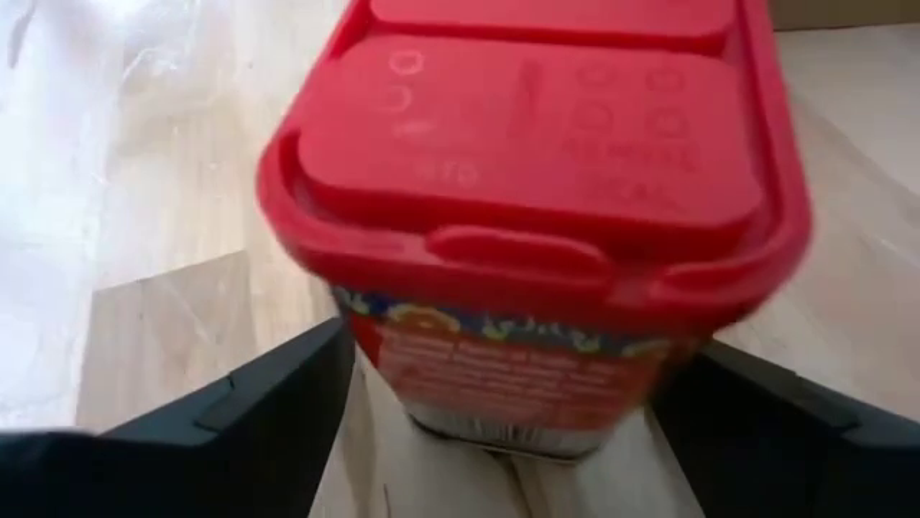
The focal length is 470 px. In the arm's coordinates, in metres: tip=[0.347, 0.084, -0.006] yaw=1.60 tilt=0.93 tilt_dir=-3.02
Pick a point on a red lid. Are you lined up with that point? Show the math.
Red lid: at (532, 158)
Where the gripper would land, going straight down: (505, 340)
Offset right in the image ≈ 0.005 m
Offset up in the image ≈ -0.006 m, after correcting for the viewing angle (in raw pixels, the point is above the landing spot)
Image right, in the arm's axes = (cos(yaw), sin(yaw)) = (cos(1.60), sin(1.60)) = (-0.029, 1.000)
Image up, in the arm's axes = (-sin(yaw), cos(yaw)) = (-1.000, -0.029)
Move = offset right · image right + offset up · image up = 0.005 · (-0.029, 1.000) + (-0.006) · (-1.000, -0.029) = (0.006, 0.005) m
Target = tip + move = (0.347, 0.084) + (0.006, 0.005) = (0.353, 0.089) m
Length of the move = √(0.006² + 0.005²) = 0.008 m
Lined up (within 0.02 m)? 0.008 < 0.02, so yes
